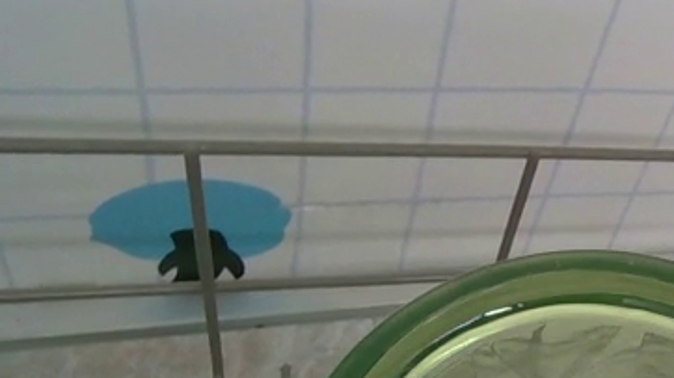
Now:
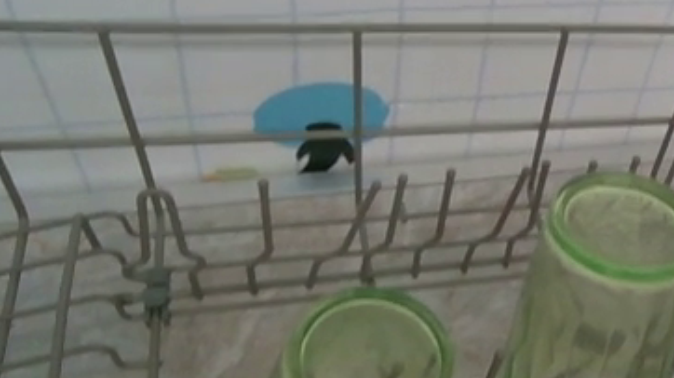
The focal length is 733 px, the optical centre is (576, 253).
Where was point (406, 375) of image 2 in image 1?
out of view
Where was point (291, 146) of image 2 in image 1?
[149, 258]
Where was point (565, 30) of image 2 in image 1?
[532, 156]
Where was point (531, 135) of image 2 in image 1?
[486, 245]
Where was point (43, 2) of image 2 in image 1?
out of view
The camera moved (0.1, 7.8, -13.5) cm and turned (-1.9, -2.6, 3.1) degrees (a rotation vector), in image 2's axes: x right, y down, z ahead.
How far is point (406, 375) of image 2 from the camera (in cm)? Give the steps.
Match in image 1: out of view, so can't triangulate
Depth by eye: about 27.7 cm
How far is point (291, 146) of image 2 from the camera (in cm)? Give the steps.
Match in image 1: (149, 258)
Lens distortion: small
Corrected for the turn = (149, 258) rotated by (1.9, 2.6, -3.1) degrees = (193, 256)
Shift in y = 256 - 146 = 110 px
Pixels from centre = 256 - 253 = 3 px
Depth = (focal length * move down - pixels from centre * move ahead) / shift = (733 * 7.8 - 3 * (-13.5)) / 110 = (5717.4 - (-40.5)) / 110 = 5757.9 / 110 = 52.3 cm
